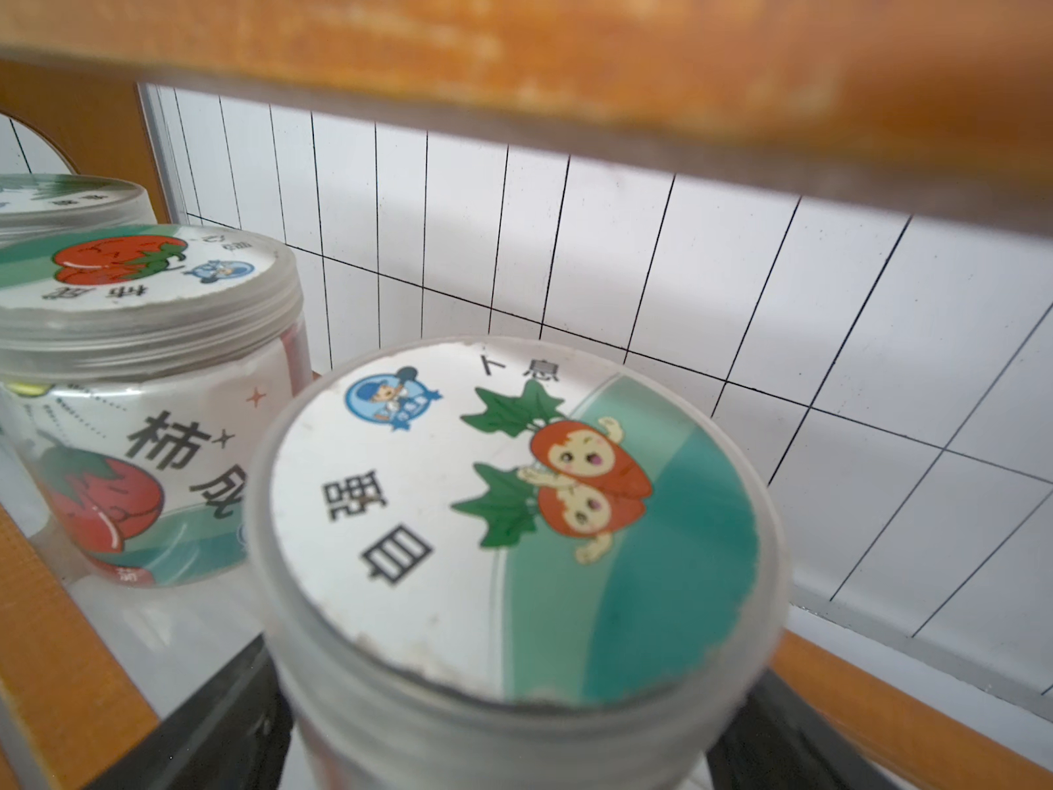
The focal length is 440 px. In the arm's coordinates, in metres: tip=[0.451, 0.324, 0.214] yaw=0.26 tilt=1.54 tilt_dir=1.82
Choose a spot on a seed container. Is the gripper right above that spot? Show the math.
Seed container: pixel (512, 521)
Where the gripper would land: (498, 647)
Error right in the image ≈ -0.003 m
Error up in the image ≈ -0.014 m, ignoring height (the point only appears above the landing spot because of the viewpoint)
Image right, in the arm's axes = (cos(yaw), sin(yaw)) = (cos(0.26), sin(0.26)) = (0.966, 0.257)
Image up, in the arm's axes = (-sin(yaw), cos(yaw)) = (-0.257, 0.966)
Move = error right × image right + error up × image up = -0.003 × (0.966, 0.257) + (-0.014) × (-0.257, 0.966) = (0.001, -0.014) m
Target = tip + move = (0.451, 0.324) + (0.001, -0.014) = (0.452, 0.310) m
Distance to move = √(0.001² + (-0.014)²) = 0.014 m
Lined up (within 0.02 m)? 0.014 < 0.02, so yes
